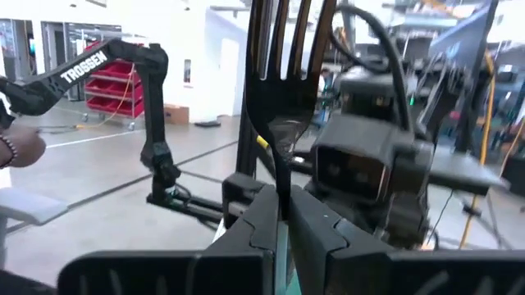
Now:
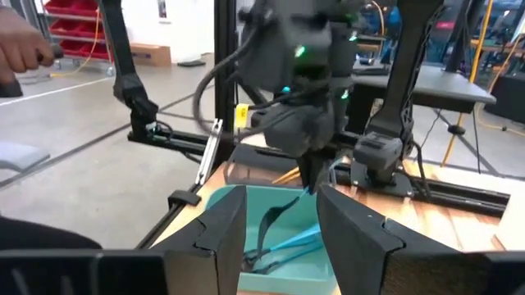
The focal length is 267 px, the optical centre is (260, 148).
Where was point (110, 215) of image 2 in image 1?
hidden
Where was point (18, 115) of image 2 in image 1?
[39, 162]
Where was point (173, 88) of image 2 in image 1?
[188, 146]
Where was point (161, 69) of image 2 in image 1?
[179, 127]
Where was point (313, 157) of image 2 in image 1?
hidden
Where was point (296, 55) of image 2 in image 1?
moved
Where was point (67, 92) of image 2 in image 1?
[89, 143]
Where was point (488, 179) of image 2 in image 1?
hidden
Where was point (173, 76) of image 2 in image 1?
[189, 135]
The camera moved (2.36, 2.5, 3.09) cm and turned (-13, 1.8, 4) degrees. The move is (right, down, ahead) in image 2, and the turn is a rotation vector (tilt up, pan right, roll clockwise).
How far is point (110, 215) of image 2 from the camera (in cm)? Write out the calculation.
In image 1: hidden, so can't triangulate
Estimated depth: about 159.1 cm
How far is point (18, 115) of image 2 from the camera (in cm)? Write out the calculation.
In image 1: (39, 162)
Lens distortion: small
Corrected for the turn = (39, 162) rotated by (13, -1.8, -4) degrees = (22, 117)
Parallax in x = 22 - 18 = 4 px, too small to triangulate
Estimated depth: about 277.9 cm
